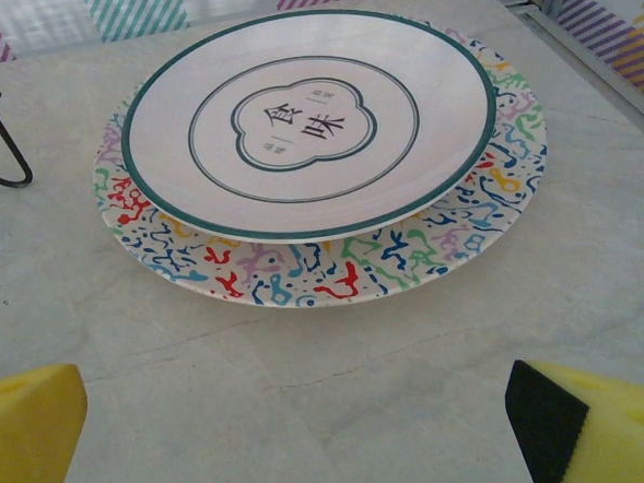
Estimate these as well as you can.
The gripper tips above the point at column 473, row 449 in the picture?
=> yes
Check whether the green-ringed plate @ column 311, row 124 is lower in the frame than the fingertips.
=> no
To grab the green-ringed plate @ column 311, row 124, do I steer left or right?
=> right
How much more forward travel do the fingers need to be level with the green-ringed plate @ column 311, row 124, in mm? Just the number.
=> 181
